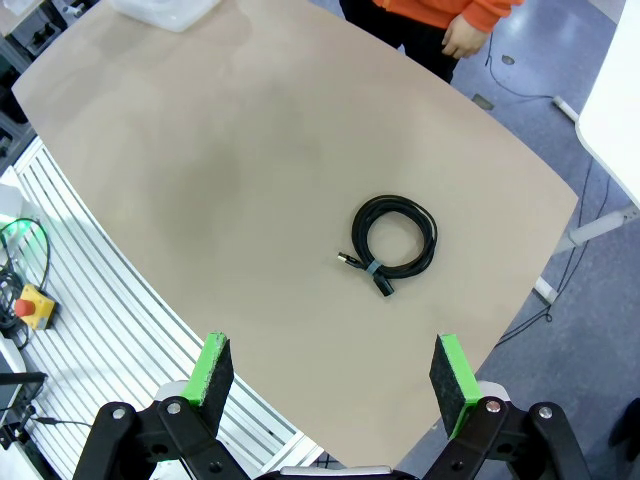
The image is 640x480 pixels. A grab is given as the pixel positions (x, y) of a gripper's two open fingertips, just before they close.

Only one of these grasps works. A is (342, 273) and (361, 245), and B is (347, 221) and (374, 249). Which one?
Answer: B

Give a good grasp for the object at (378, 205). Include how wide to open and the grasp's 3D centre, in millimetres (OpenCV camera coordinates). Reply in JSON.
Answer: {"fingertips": [[349, 213], [375, 231]], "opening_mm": 48, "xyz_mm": [59, -37, 530]}

